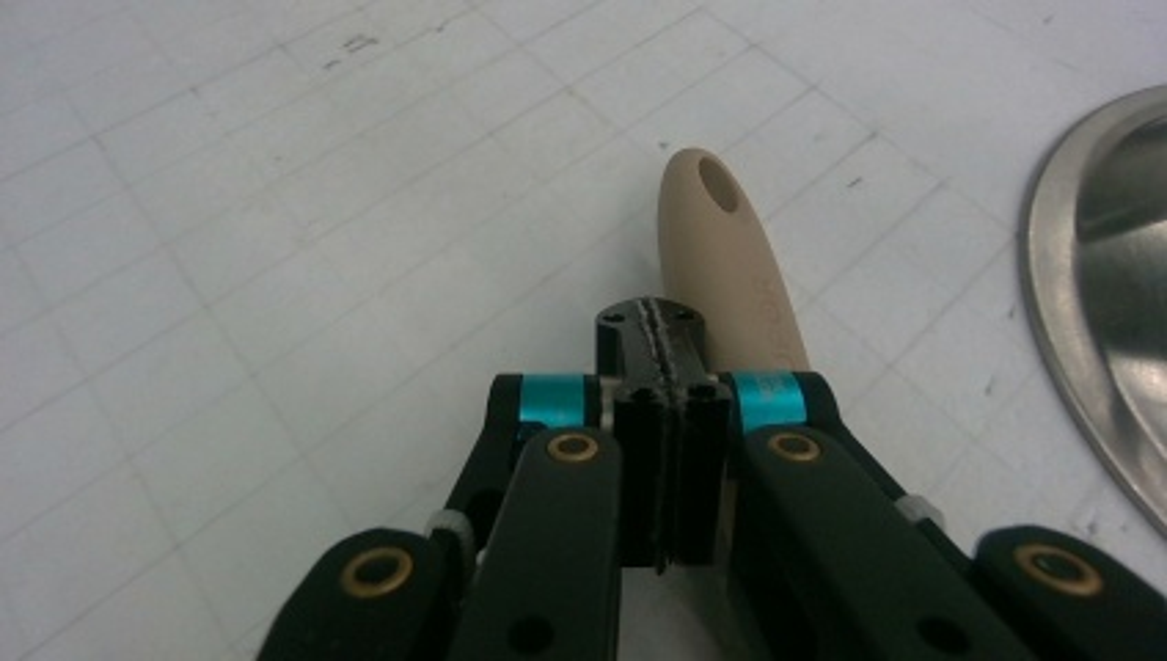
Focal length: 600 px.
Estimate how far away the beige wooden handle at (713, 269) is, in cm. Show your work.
Physical size ≈ 1.8 cm
Opposite edges: (663, 286), (770, 251)
Size in pixels = √((770 − 663)² + (286 − 251)²) = 113 px
Distance = focal length × physical size ÷ size in pixels = 600 × 1.8 ÷ 113 = 9.6 cm
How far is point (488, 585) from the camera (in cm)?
4.8
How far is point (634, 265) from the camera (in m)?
0.125
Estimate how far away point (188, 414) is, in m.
0.110
